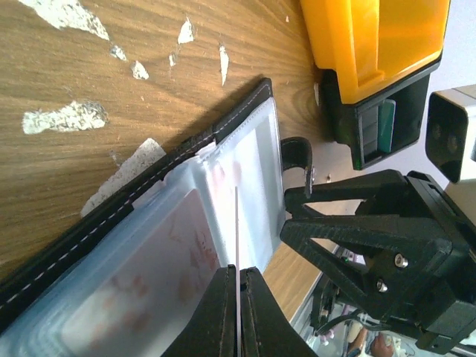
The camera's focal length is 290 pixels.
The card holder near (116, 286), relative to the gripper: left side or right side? Left
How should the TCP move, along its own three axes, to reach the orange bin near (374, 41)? Right 3.1 inches; up 2.9 inches; forward 4.6 inches
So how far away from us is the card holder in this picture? 3.1 inches
